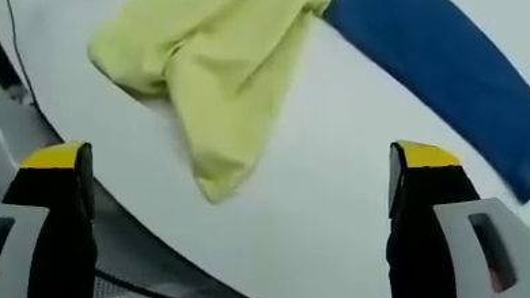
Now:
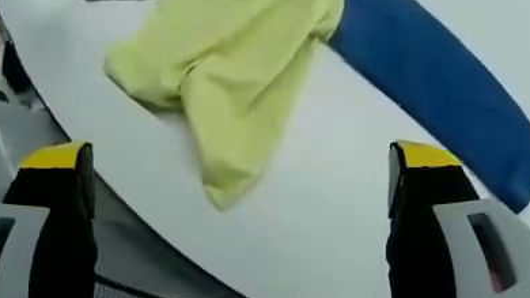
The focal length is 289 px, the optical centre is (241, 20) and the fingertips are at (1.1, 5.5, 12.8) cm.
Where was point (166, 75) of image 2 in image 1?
[149, 58]
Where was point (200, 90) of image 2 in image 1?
[186, 73]
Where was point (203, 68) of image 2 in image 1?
[189, 49]
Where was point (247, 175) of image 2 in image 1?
[240, 165]
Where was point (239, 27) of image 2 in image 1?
[227, 3]
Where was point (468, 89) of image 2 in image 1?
[472, 63]
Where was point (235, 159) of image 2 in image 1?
[226, 148]
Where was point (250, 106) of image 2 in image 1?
[241, 87]
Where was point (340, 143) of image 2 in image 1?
[338, 125]
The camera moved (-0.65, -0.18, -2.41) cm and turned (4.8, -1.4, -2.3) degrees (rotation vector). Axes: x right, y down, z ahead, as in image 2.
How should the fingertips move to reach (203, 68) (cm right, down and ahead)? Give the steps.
Same point in image 1: (189, 49)
Lens distortion: small
Corrected for the turn = (189, 49) rotated by (-4.8, 1.4, 2.3) degrees = (194, 72)
Disparity in x = 194 - 203 = -9 px, too small to triangulate
Depth by eye ≈ 31.0 cm
Right of the camera = (x - centre x) * depth / focal length = (203 - 241) * 31.0 / 289 = -4.1 cm
Down from the camera = (y - centre y) * depth / focal length = (68 - 20) * 31.0 / 289 = 5.1 cm
From the fingertips = (right, down, depth) - fingertips = (-4.1, 5.1, 31.0) - (1.1, 5.5, 12.8) = (-5.2, -0.4, 18.2) cm
Is that point where the fingertips would close? no
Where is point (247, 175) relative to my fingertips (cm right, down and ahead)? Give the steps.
Same point in image 1: (240, 165)
Lens distortion: too large to triangulate
Depth by eye ≈ 23.9 cm
Right of the camera ≈ 0.6 cm
Down from the camera ≈ 14.3 cm
From the fingertips = (right, down, depth) - fingertips = (0.6, 14.3, 23.9) - (1.1, 5.5, 12.8) = (-0.5, 8.8, 11.1) cm
Is that point where the fingertips would close? no
